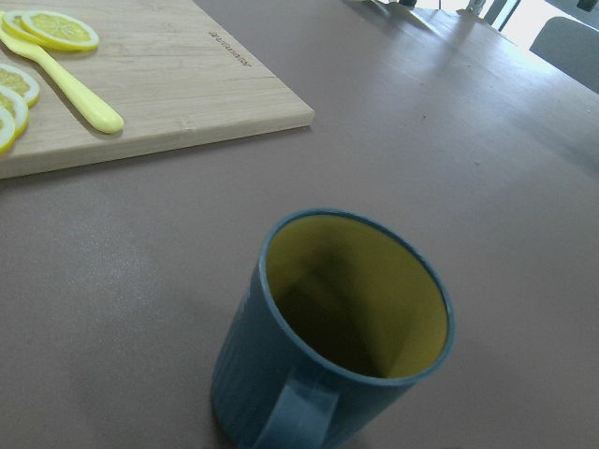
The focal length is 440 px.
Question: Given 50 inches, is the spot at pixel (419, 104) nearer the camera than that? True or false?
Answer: true

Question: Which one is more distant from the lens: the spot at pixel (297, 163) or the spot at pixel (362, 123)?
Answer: the spot at pixel (362, 123)

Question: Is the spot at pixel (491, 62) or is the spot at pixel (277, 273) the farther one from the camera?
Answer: the spot at pixel (491, 62)

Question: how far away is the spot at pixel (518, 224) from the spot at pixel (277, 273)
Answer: approximately 13.7 inches

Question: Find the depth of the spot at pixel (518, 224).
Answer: approximately 17.9 inches

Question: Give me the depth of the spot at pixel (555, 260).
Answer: approximately 16.9 inches

